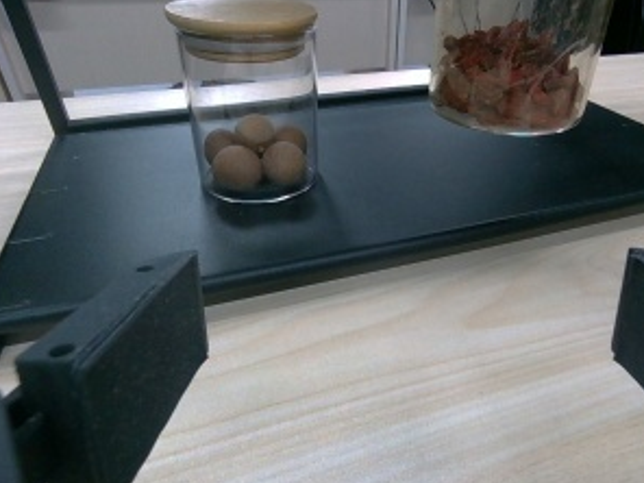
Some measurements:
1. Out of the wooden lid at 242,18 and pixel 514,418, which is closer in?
pixel 514,418
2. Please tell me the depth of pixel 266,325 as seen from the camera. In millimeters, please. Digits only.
185
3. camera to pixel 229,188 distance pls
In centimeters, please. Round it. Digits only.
24
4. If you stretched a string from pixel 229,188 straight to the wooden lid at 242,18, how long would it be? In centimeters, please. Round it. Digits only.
8
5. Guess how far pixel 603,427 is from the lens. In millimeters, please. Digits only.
140
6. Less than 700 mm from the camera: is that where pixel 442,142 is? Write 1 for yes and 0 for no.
1
